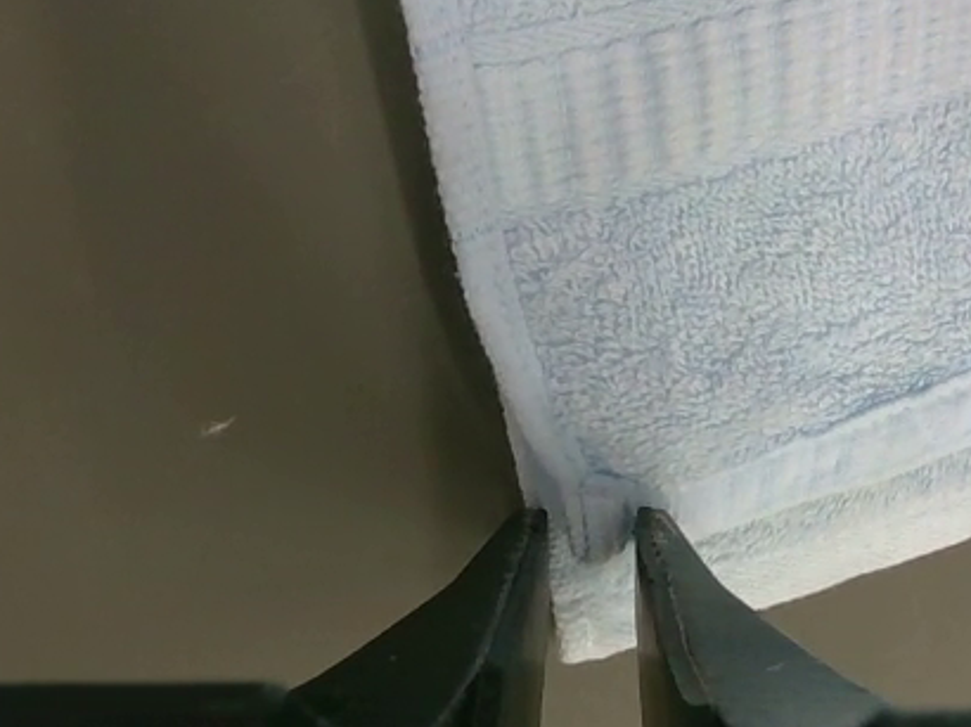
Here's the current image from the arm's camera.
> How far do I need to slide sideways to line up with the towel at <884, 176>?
right: 1.7in
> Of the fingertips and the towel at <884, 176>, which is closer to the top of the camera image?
the towel at <884, 176>
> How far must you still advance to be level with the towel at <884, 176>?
roughly 1.4in
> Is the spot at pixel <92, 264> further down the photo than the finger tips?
no
